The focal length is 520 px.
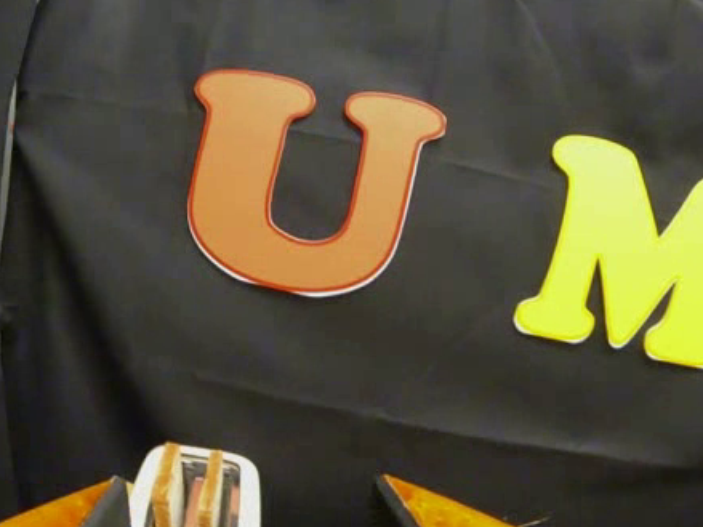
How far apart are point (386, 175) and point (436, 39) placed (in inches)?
8.72

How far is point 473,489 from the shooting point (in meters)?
0.648

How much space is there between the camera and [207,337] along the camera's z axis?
0.637 meters

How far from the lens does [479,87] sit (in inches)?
24.08

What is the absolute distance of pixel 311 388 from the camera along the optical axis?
25.31 inches

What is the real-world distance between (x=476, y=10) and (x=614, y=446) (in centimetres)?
70.6

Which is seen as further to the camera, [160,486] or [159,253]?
[159,253]

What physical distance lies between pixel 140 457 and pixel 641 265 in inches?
30.83

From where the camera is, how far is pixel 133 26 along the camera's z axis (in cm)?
59.8

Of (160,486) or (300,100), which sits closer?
(160,486)

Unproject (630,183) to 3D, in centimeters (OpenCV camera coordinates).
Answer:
(37.6, -11.9, 60.2)

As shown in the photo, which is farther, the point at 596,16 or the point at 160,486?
the point at 596,16

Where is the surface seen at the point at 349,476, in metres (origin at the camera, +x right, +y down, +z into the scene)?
(0.007, 0.334, 0.654)

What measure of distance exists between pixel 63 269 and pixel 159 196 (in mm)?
190

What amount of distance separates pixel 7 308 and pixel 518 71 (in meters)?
0.817

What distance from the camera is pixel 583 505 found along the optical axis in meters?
0.642

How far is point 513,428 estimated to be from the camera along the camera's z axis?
0.639 m

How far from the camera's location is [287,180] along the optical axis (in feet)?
2.064

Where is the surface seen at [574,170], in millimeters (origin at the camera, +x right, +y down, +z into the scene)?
(292, -134, 608)

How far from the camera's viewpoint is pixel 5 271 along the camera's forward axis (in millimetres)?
623

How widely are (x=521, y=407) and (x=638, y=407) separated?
188 millimetres
